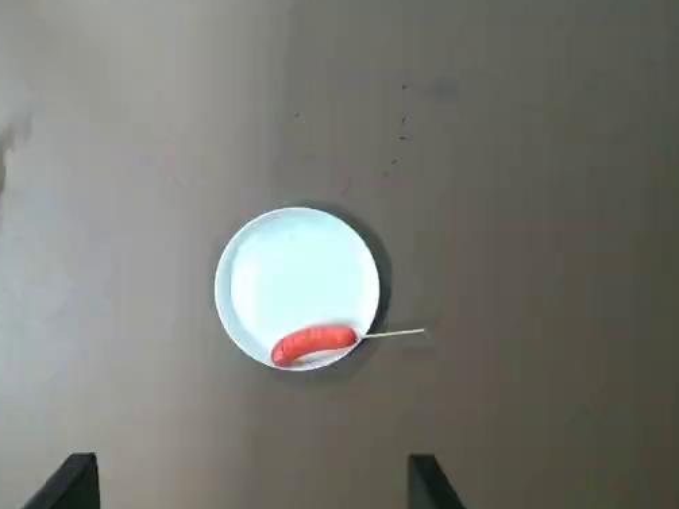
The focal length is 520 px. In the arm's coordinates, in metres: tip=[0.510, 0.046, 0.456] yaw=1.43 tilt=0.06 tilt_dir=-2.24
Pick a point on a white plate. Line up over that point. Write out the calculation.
White plate: at (297, 268)
Where the gripper would land: (299, 290)
Offset right in the image ~ -0.003 m
Offset up in the image ~ 0.026 m
Image right, in the arm's axes = (cos(yaw), sin(yaw)) = (cos(1.43), sin(1.43)) = (0.140, 0.990)
Image up, in the arm's axes = (-sin(yaw), cos(yaw)) = (-0.990, 0.140)
Move = offset right * image right + offset up * image up = -0.003 * (0.140, 0.990) + 0.026 * (-0.990, 0.140) = (-0.026, 0.001) m
Target = tip + move = (0.510, 0.046) + (-0.026, 0.001) = (0.484, 0.047) m
Distance to move = sqrt((-0.026)**2 + 0.001**2) = 0.026 m
Lined up to begin with (within 0.02 m)? 0.026 >= 0.02, so no
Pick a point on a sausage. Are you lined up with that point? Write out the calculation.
Sausage: at (332, 335)
Where the gripper would land: (299, 290)
Offset right in the image ~ 0.037 m
Offset up in the image ~ -0.047 m
Image right, in the arm's axes = (cos(yaw), sin(yaw)) = (cos(1.43), sin(1.43)) = (0.140, 0.990)
Image up, in the arm's axes = (-sin(yaw), cos(yaw)) = (-0.990, 0.140)
Move = offset right * image right + offset up * image up = 0.037 * (0.140, 0.990) + (-0.047) * (-0.990, 0.140) = (0.052, 0.030) m
Target = tip + move = (0.510, 0.046) + (0.052, 0.030) = (0.562, 0.076) m
Distance to move = sqrt(0.052**2 + 0.030**2) = 0.060 m
Lined up (within 0.02 m)? 0.060 >= 0.02, so no
